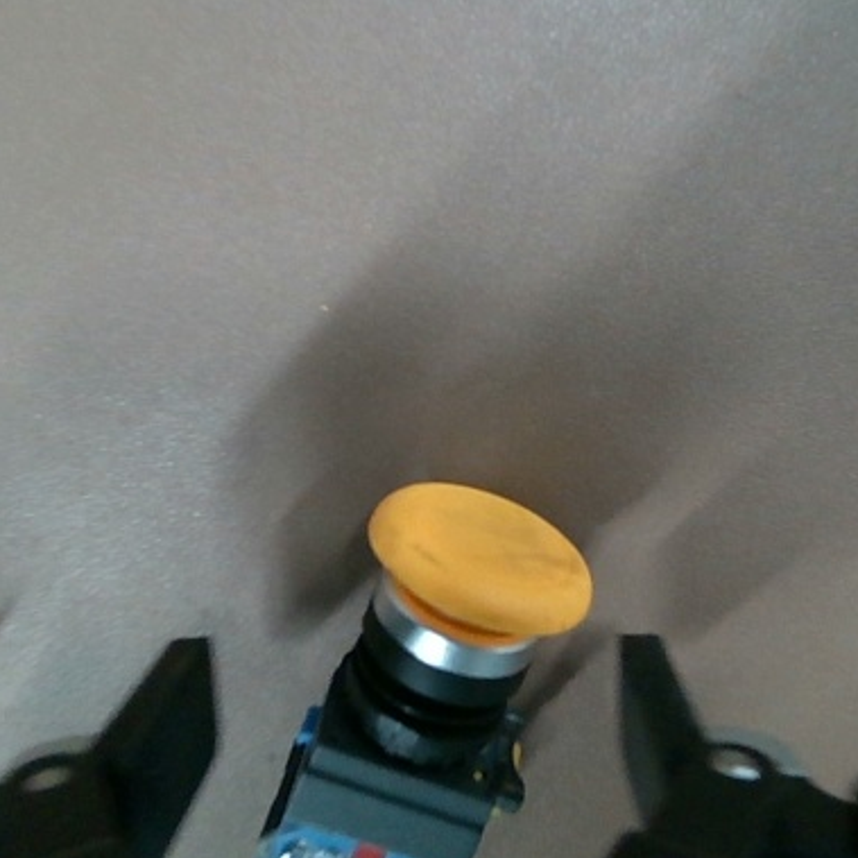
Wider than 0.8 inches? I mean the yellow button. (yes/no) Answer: yes
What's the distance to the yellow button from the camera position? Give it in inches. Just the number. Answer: 5.4
